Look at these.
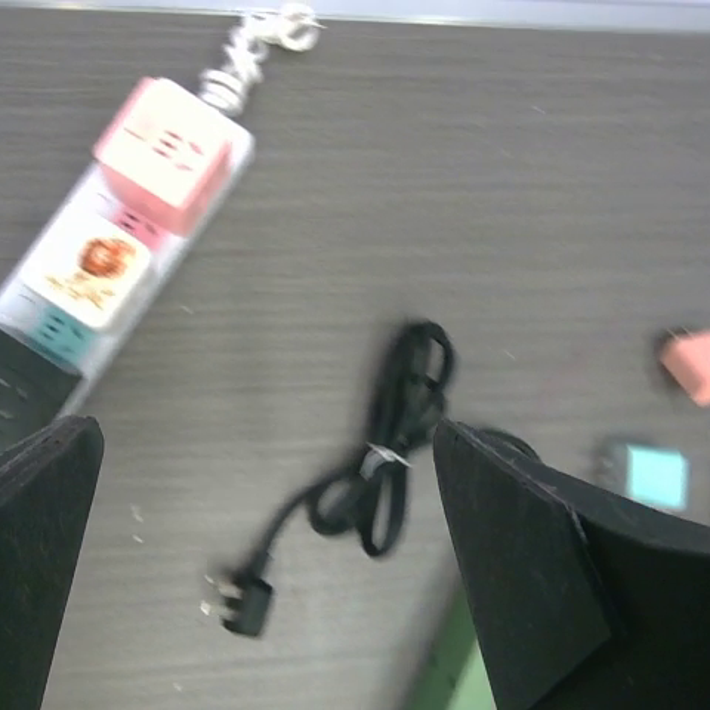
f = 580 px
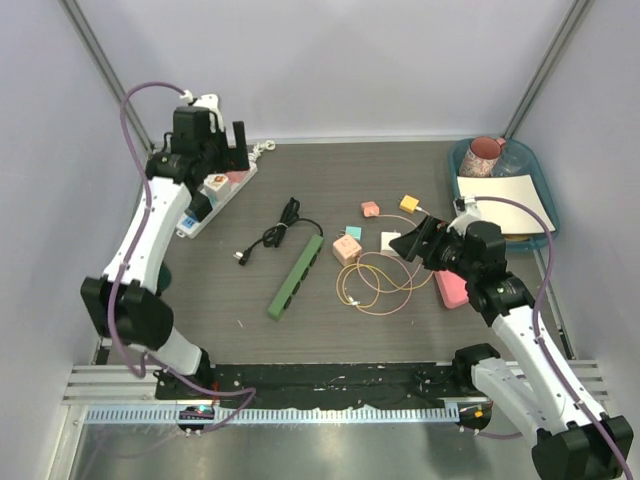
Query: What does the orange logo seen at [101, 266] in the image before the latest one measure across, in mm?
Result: 25 mm
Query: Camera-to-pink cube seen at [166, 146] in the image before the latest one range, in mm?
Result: 331 mm
